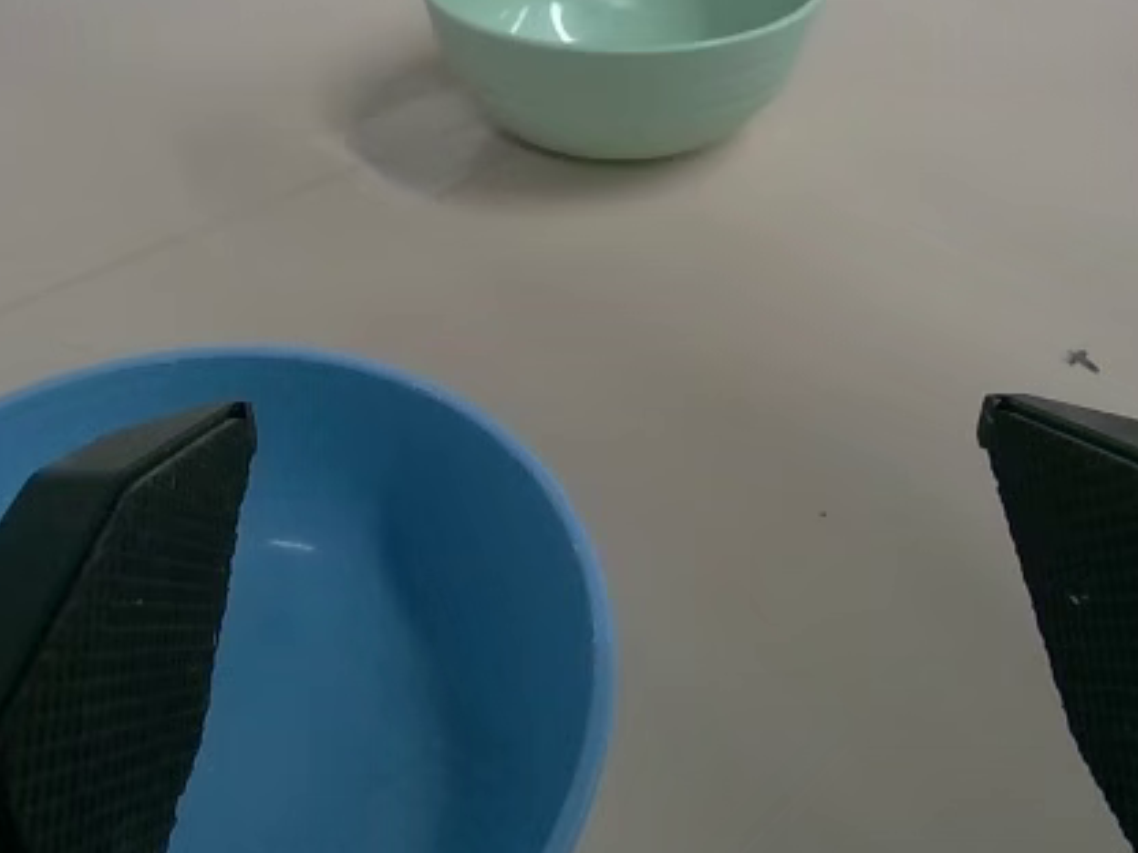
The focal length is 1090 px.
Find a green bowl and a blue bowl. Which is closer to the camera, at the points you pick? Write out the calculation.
Green bowl: at (679, 23), depth ≈ 40.3 cm
Blue bowl: at (389, 799), depth ≈ 18.2 cm
Depths: 18.2 < 40.3
Answer: blue bowl
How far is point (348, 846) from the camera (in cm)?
17.7
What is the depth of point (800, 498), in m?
0.233
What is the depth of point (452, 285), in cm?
30.1
